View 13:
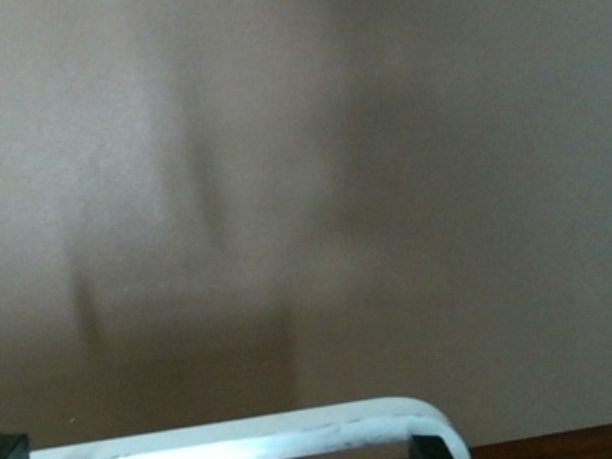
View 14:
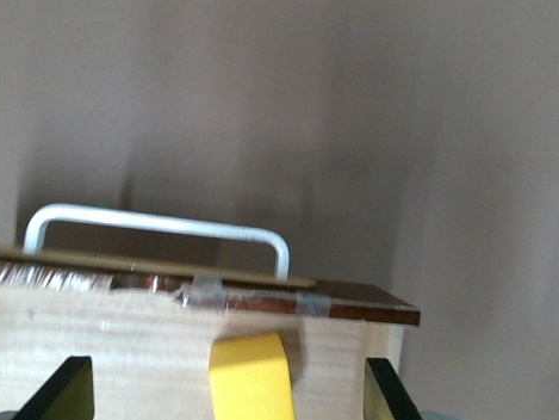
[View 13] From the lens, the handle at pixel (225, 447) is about 16.3 cm away.
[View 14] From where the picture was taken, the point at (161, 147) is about 41.9 cm away.
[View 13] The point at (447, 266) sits 30.0 cm from the camera.
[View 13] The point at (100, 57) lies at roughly 26.6 cm from the camera.
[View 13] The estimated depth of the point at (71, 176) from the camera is 27.6 cm.
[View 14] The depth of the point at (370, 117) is 44.6 cm.
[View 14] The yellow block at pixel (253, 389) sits 29.2 cm from the camera.
